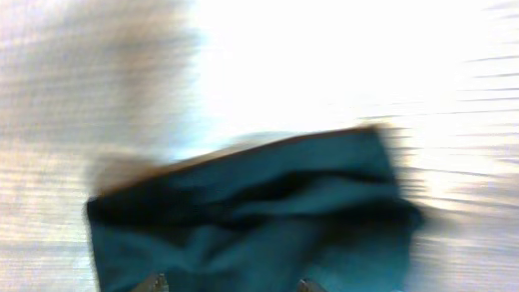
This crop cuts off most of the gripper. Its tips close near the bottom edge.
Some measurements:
how far do I still have to push forward to be even with the dark cloth at (253, 230)
Use meters.
=> Approximately 0.130 meters.
Which way is the dark cloth at (253, 230), left or right of the gripper jaws?
=> Right, as far as I can tell.
